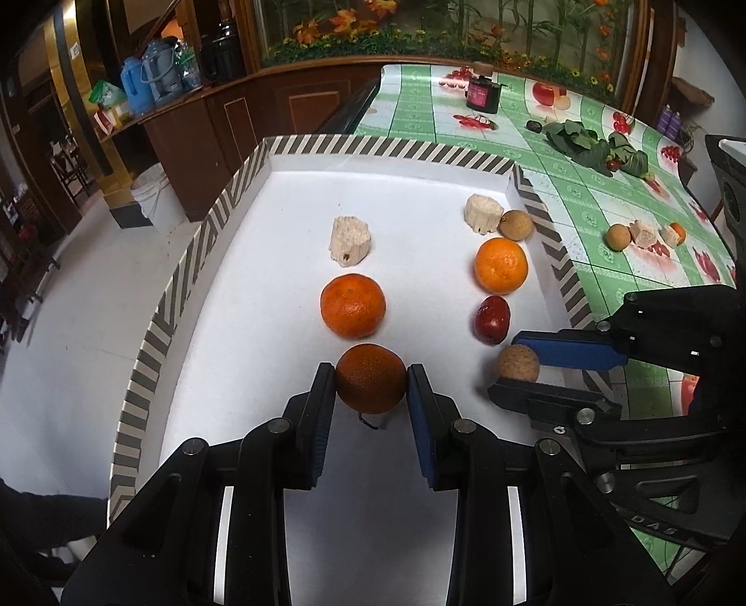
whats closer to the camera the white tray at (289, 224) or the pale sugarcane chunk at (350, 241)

The pale sugarcane chunk is closest.

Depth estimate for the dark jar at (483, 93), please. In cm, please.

It's roughly 35.2 centimetres from the lens.

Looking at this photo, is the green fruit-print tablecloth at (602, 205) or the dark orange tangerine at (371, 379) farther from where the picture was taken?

The farther one is the green fruit-print tablecloth.

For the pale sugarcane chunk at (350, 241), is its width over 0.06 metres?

No

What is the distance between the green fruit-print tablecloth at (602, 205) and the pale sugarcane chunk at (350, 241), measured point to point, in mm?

Straight line: 301 millimetres.

